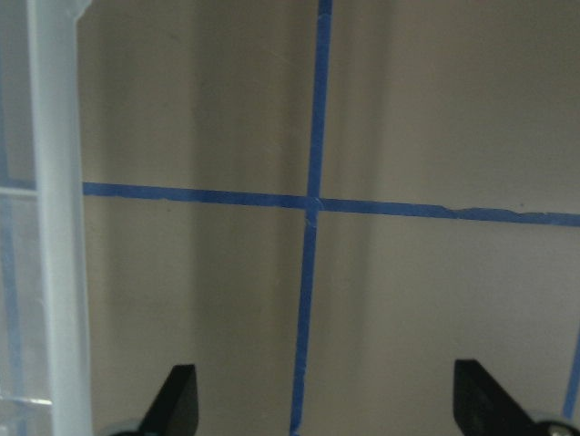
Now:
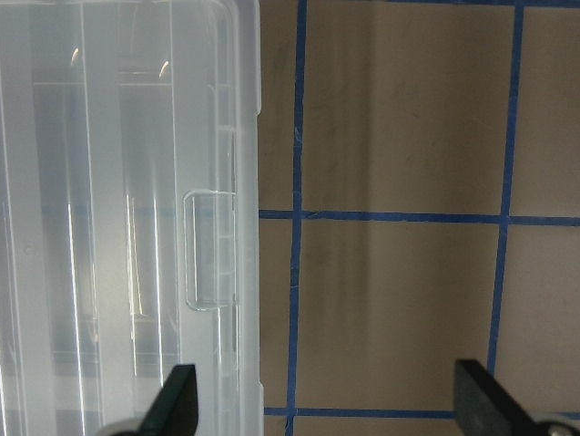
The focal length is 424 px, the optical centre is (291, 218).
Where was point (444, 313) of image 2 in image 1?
[227, 332]
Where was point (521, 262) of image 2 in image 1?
[336, 265]
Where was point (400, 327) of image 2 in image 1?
[164, 349]
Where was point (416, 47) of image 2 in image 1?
out of view
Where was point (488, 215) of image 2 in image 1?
[289, 196]
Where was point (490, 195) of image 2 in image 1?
[290, 166]
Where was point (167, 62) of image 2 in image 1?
out of view
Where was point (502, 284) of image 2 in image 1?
[309, 295]
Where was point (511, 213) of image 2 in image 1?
[322, 195]
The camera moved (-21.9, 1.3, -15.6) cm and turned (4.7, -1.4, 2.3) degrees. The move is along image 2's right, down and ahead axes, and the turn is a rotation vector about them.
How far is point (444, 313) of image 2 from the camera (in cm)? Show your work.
Same point in image 1: (227, 332)
Lens distortion: small
Without the rotation = (227, 332) rotated by (-4.7, 1.4, -2.3) degrees = (241, 372)
Parallax in x = 241 - 444 = -203 px
Pixels from centre = 241 - 291 = -50 px
Depth = (focal length * move right - pixels from centre * move ahead) / parallax = (424 * (-21.9) - (-50) * (-15.6)) / (-203) = (-9285.6 - 780) / (-203) = -10065.6 / (-203) = 49.6 cm
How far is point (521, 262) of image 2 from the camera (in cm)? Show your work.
Same point in image 1: (336, 265)
Lens distortion: small
Without the rotation = (336, 265) rotated by (-4.7, 1.4, -2.3) degrees = (350, 299)
Parallax in x = 350 - 521 = -171 px
Pixels from centre = 350 - 291 = 59 px
Depth = (focal length * move right - pixels from centre * move ahead) / parallax = (424 * (-21.9) - 59 * (-15.6)) / (-171) = (-9285.6 - (-920.4)) / (-171) = -8365.2 / (-171) = 48.9 cm
